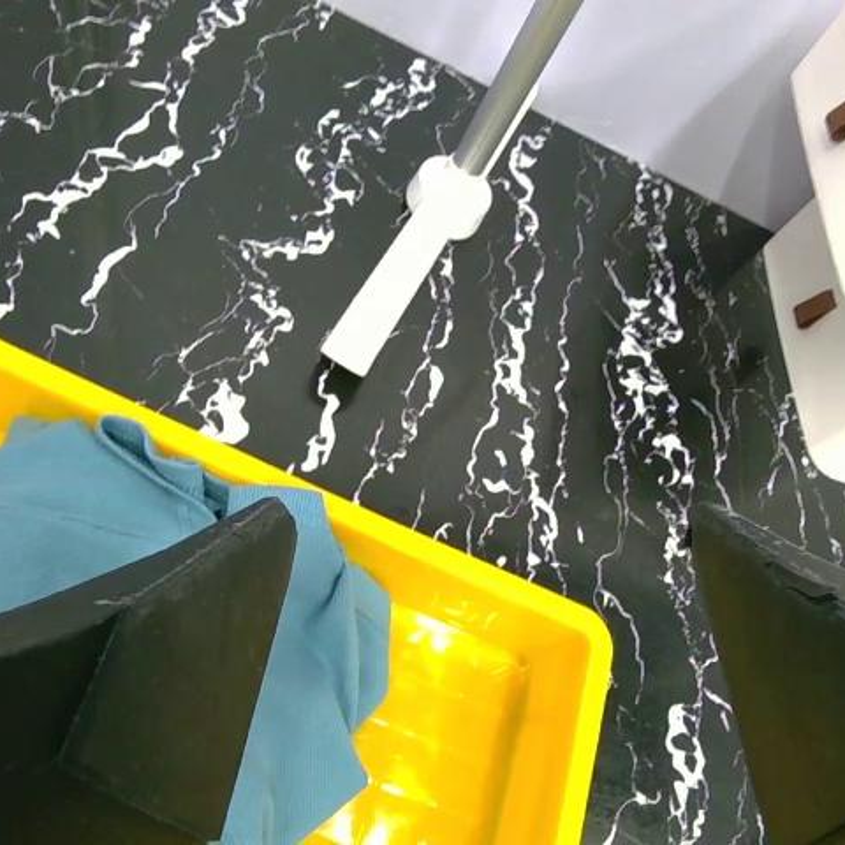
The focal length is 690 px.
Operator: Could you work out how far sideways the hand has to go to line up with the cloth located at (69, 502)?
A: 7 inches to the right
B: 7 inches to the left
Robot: B
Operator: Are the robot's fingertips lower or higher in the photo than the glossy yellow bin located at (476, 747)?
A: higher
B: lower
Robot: A
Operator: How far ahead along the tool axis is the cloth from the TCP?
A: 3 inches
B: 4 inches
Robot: A
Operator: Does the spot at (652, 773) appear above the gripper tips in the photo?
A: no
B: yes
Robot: A
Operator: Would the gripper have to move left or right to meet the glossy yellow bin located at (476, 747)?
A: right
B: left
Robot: B
